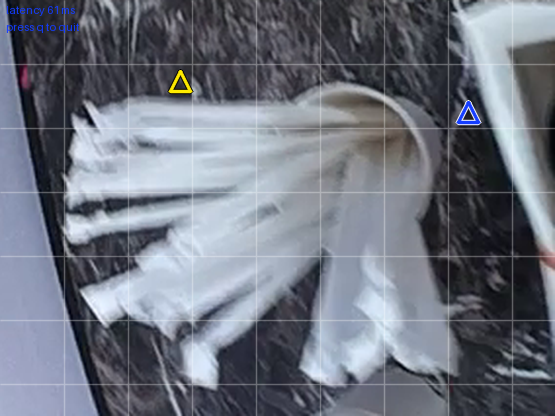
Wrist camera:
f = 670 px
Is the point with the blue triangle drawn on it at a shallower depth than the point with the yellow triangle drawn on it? Yes.
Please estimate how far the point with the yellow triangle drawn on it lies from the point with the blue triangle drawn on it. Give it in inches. Estimated: 8.4 inches.
